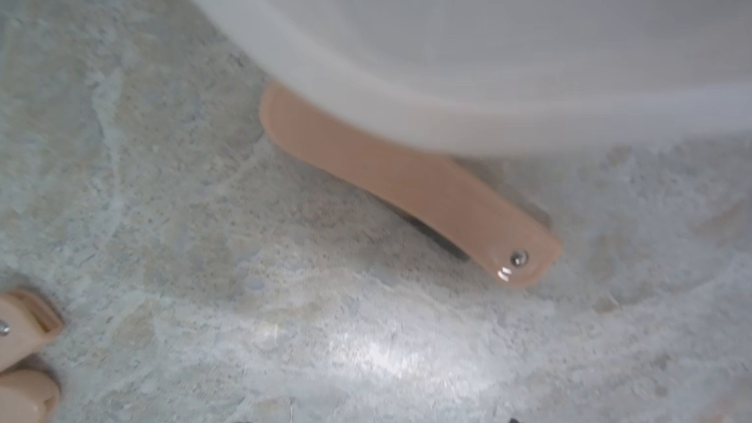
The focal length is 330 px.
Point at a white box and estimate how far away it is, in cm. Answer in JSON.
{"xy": [534, 42], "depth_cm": 9.4}
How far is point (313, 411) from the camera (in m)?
0.131
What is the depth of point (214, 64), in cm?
9.3
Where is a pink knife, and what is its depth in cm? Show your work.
Position in the image: (407, 179)
Edge pixels: (263, 91), (551, 266)
Apparent size = sqrt((551 - 263)^2 + (266 - 91)^2) = 337 px
True size ≈ 9.9 cm
Depth = focal length * true size / apparent size = 330 * 9.9 / 337 = 9.7 cm
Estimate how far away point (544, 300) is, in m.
0.117
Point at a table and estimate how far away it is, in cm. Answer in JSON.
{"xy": [380, 347], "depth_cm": 12.3}
